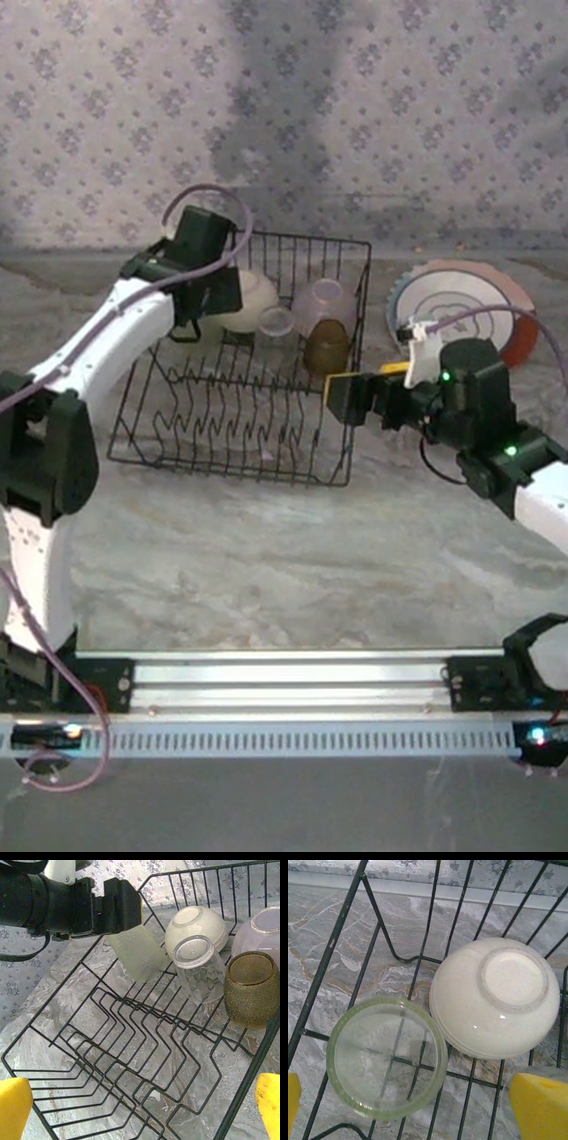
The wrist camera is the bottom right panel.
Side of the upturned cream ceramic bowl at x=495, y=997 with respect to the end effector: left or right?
right
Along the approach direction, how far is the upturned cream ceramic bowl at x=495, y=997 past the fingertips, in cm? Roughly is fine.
8 centimeters
